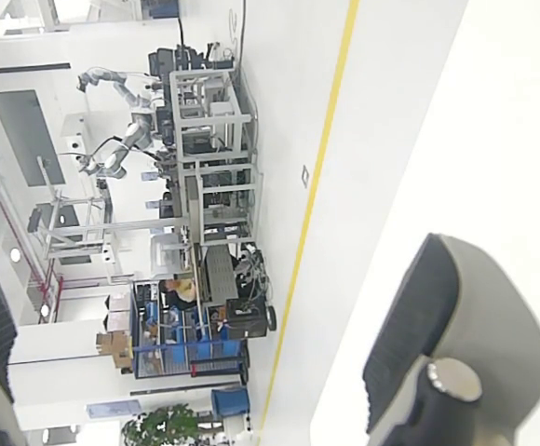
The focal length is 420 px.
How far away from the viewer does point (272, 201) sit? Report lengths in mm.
4042mm
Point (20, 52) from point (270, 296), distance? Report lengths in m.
5.429m
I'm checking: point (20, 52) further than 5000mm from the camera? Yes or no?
Yes
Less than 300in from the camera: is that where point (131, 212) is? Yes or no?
Yes
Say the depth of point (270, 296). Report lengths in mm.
4446mm
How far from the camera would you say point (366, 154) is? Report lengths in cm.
219.9cm
